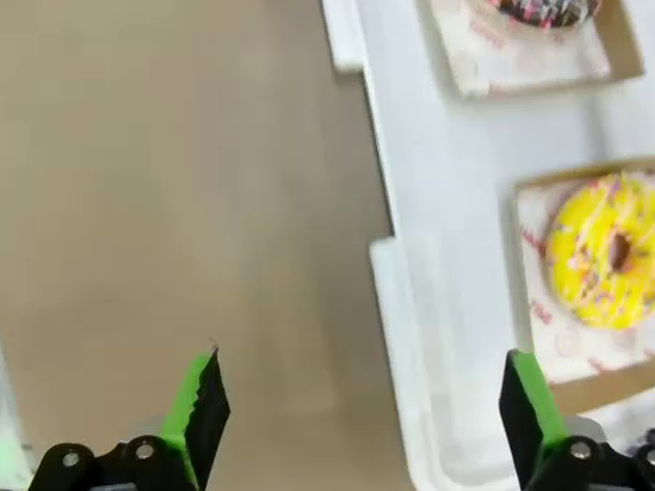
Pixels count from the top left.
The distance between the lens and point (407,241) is 282 mm.
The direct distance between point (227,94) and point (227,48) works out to 30 mm.
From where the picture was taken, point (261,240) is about 293 mm away.
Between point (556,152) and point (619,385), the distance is 156 mm.
